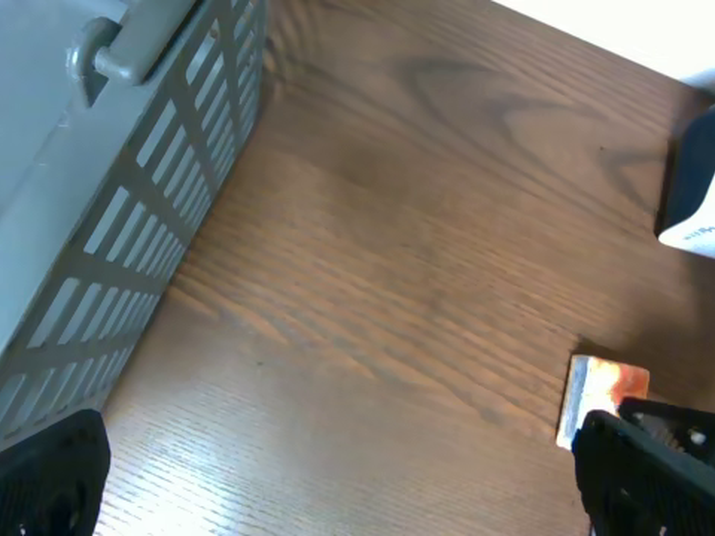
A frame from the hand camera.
**Is the gap between the camera and the box near [599, 393] smaller than 90cm?**
Yes

**Is pixel [149, 294] less than 60cm out from the lens?**
Yes

**So how far away from us is pixel [545, 247] in this picture? A rough figure will do.**
Pixel [545, 247] lies at roughly 41cm from the camera.

